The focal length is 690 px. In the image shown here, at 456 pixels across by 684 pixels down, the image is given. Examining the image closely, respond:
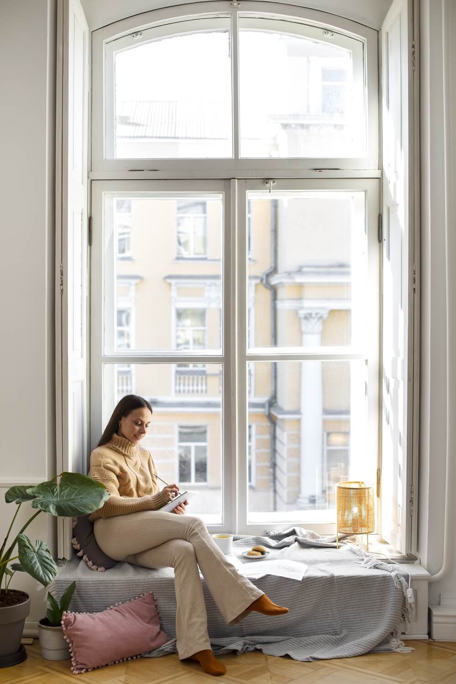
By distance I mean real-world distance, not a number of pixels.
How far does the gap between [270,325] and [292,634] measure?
147cm

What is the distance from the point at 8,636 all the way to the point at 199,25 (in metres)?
3.05

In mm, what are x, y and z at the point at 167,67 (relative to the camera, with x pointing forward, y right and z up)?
(3602, -319, 1439)

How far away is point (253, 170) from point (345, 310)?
0.86 meters

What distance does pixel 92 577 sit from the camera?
294 centimetres

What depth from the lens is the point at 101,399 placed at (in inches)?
138

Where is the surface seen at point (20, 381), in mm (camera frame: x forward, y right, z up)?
(3002, -908, -174)

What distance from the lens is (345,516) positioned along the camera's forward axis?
129 inches

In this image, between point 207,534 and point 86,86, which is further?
point 86,86

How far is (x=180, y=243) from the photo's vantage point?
3559 mm

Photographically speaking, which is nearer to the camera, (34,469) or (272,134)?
(34,469)

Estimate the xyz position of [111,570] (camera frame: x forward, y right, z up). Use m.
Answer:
(3.04, -0.52, -1.01)

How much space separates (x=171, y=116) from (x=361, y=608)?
2556mm

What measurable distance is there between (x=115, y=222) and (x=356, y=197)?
1.26 m

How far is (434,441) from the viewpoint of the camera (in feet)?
9.95

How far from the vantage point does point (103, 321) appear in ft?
11.6

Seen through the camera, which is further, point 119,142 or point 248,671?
point 119,142

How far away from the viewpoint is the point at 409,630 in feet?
9.78

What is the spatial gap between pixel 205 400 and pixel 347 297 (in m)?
0.91

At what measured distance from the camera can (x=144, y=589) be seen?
9.64 ft

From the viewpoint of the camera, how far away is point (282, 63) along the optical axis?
3.60 m
